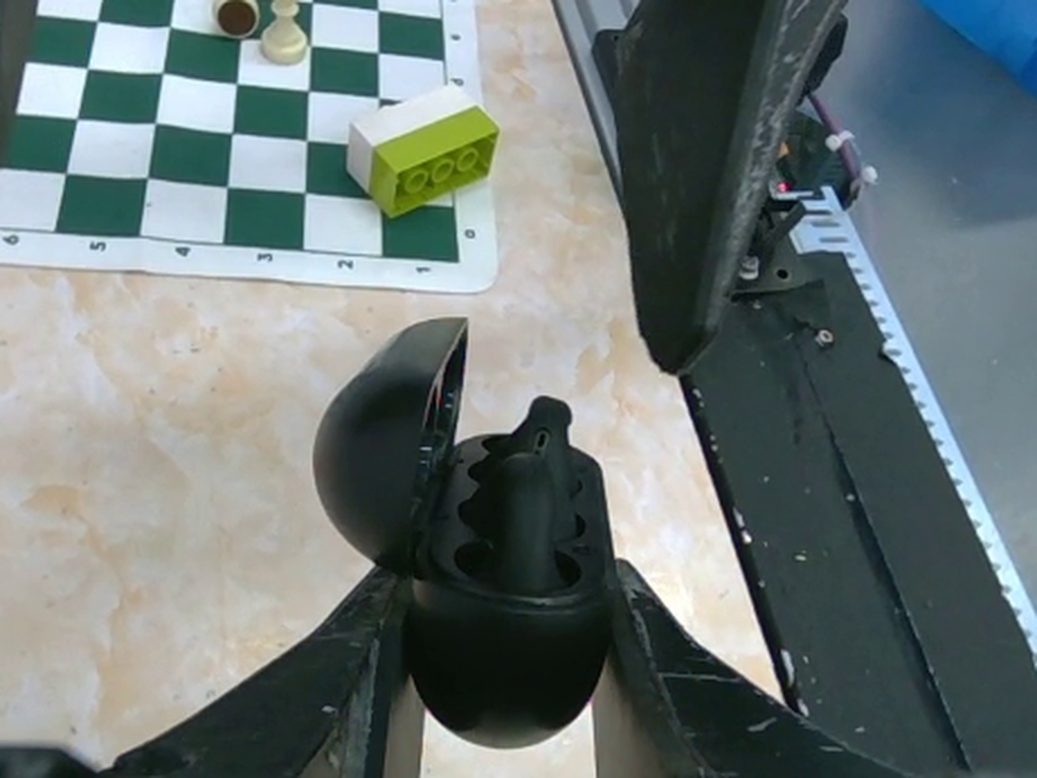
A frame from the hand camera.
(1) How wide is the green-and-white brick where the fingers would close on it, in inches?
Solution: Approximately 1.9 inches
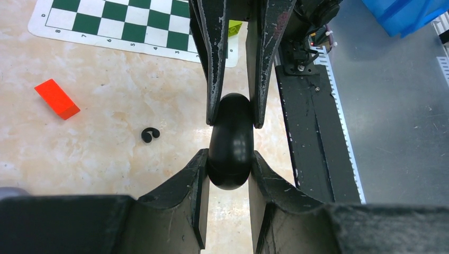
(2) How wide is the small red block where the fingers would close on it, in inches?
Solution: Approximately 1.0 inches
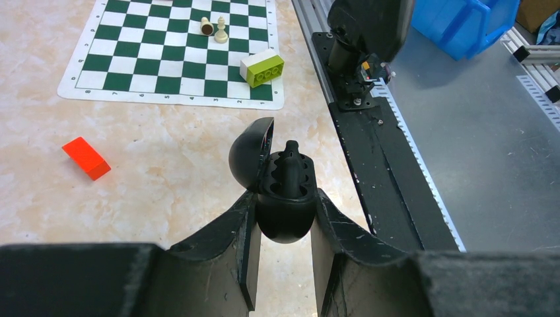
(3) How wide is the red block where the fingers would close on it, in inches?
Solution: Approximately 1.0 inches
